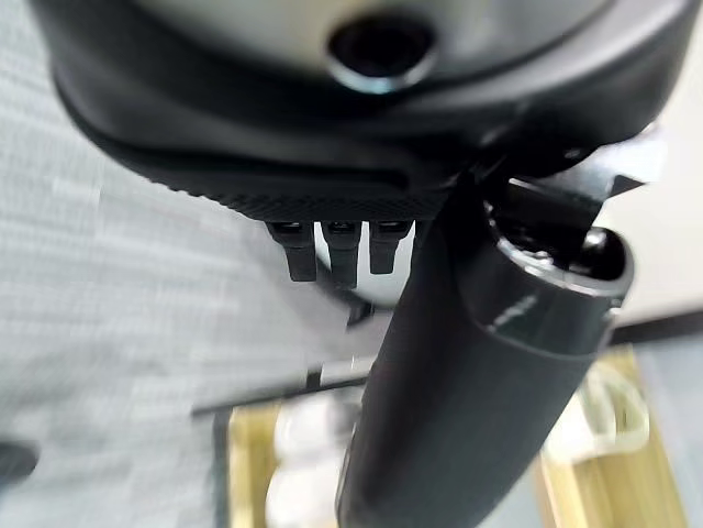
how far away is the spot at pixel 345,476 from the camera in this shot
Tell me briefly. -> Roughly 9.7 cm from the viewpoint.
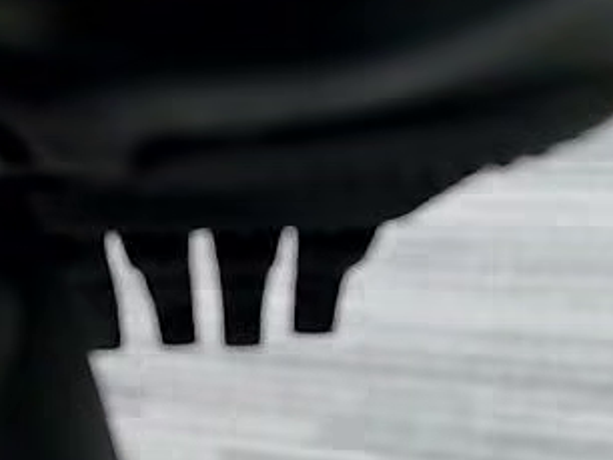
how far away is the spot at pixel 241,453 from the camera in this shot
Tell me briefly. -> Roughly 63.2 cm from the viewpoint.
